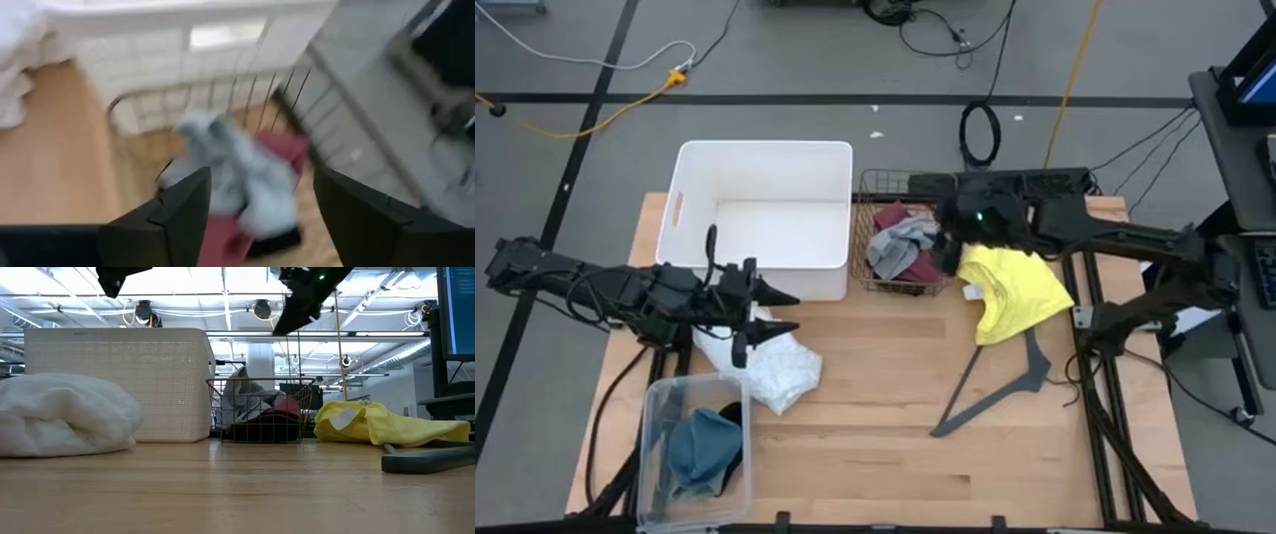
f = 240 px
gripper lateral delta to the grey cloth at pixel [230, 167] (m; use signs: + is right): -0.018
gripper advance to level with the grey cloth at pixel [230, 167] (m): 0.129
